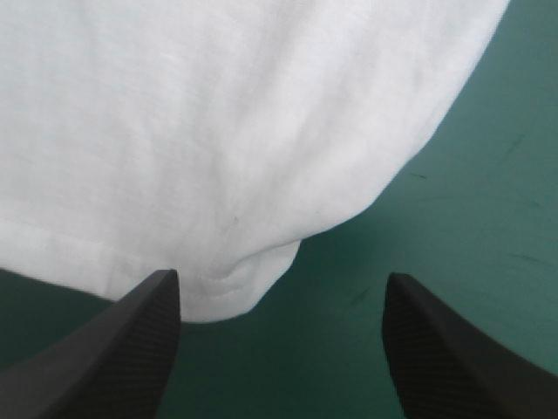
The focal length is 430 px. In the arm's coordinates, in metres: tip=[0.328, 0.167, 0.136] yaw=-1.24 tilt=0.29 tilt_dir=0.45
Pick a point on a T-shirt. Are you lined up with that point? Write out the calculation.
T-shirt: at (218, 113)
Spot straight below the gripper: (285, 267)
Offset right in the image ~ -0.025 m
Offset up in the image ~ 0.056 m
Image right, in the arm's axes = (cos(yaw), sin(yaw)) = (cos(-1.24), sin(-1.24)) = (0.325, -0.946)
Image up, in the arm's axes = (-sin(yaw), cos(yaw)) = (0.946, 0.325)
Move = offset right * image right + offset up * image up = -0.025 * (0.325, -0.946) + 0.056 * (0.946, 0.325) = (0.045, 0.042) m
Goal = tip + move = (0.328, 0.167) + (0.045, 0.042) = (0.373, 0.209) m
Distance to move = sqrt(0.045**2 + 0.042**2) = 0.062 m
Lined up (within 0.02 m)? 0.062 >= 0.02, so no
